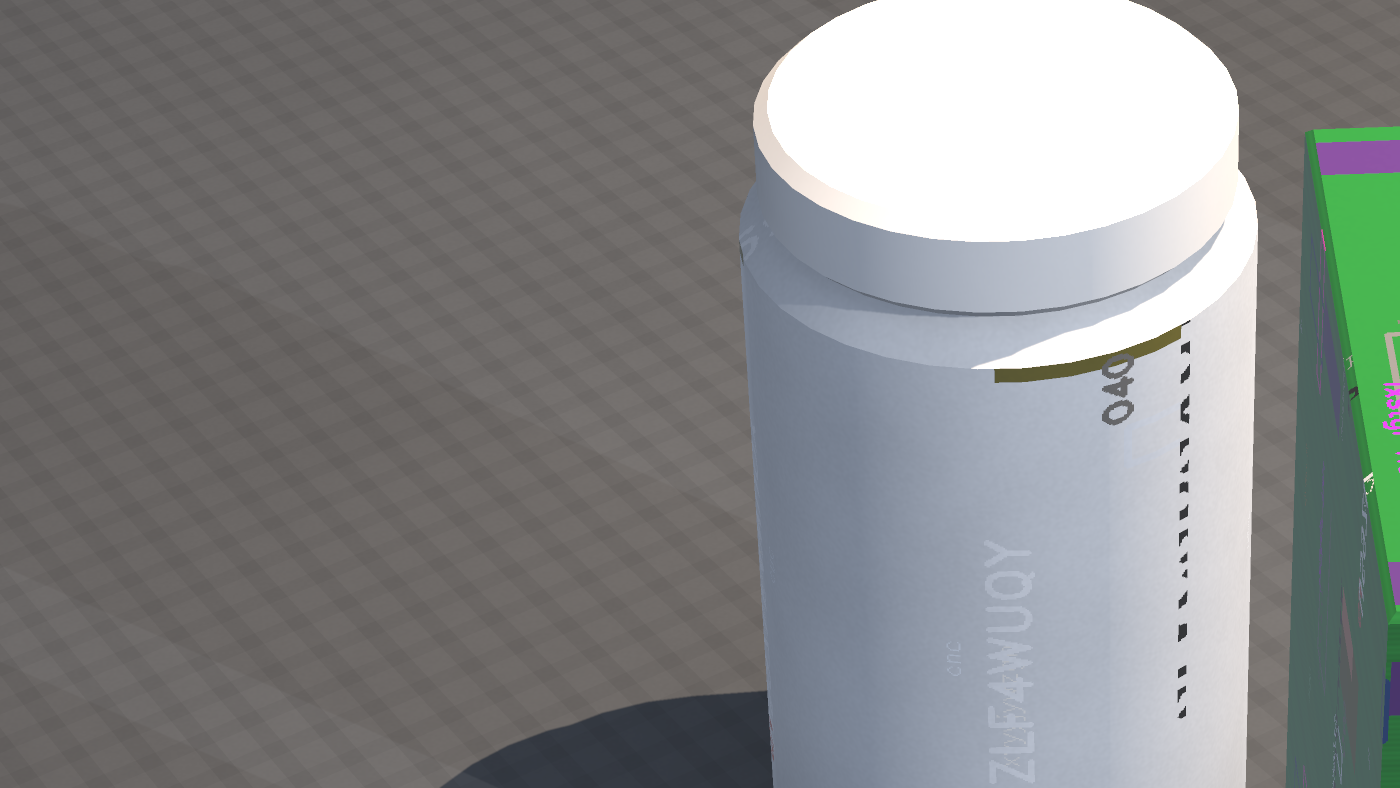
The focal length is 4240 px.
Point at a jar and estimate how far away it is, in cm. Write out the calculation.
Pixel: (1002, 399)
Endpoints: (749, 394), (1253, 394)
Size in the image = 1253 - 749 = 504 px
Actual size ~ 6.9 cm
Depth = focal length * actual size / size in the image = 4240 * 6.9 / 504 = 58.0 cm
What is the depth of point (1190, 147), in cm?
55.6
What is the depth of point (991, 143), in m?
0.56
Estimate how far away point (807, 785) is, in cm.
61.6
